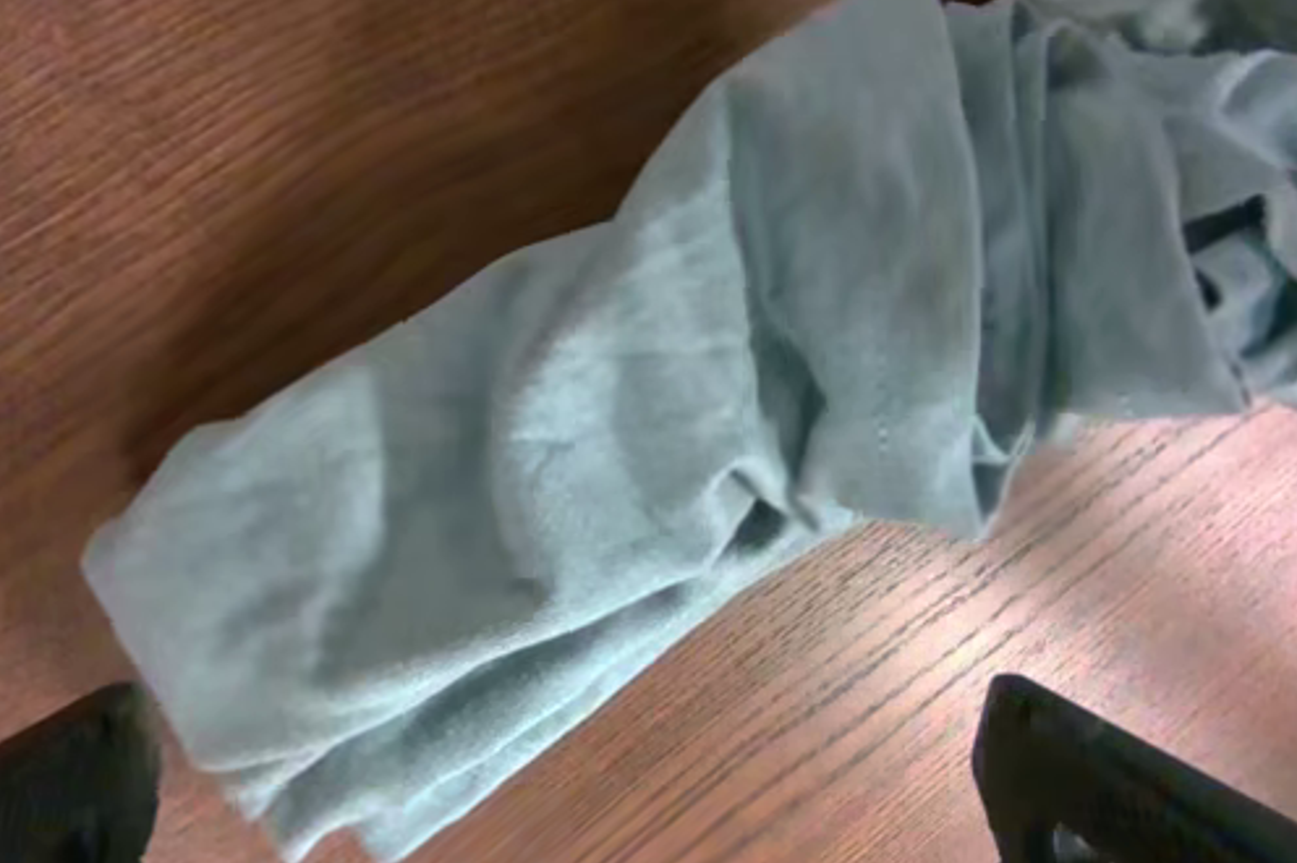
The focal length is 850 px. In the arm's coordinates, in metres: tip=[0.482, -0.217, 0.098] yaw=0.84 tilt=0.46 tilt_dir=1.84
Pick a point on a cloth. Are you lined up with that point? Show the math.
Cloth: pixel (417, 623)
Going straight down, the gripper lands at: (473, 575)
Gap right in the image ≈ -0.010 m
Gap up in the image ≈ -0.009 m
Image right, in the arm's axes = (cos(yaw), sin(yaw)) = (cos(0.84), sin(0.84)) = (0.667, 0.745)
Image up, in the arm's axes = (-sin(yaw), cos(yaw)) = (-0.745, 0.667)
Move = gap right × image right + gap up × image up = -0.010 × (0.667, 0.745) + (-0.009) × (-0.745, 0.667) = (0.000, -0.013) m
Target = tip + move = (0.482, -0.217) + (0.000, -0.013) = (0.482, -0.230) m
Length of the move = √(0.000² + (-0.013)²) = 0.013 m
Lined up (within 0.02 m)? 0.013 < 0.02, so yes
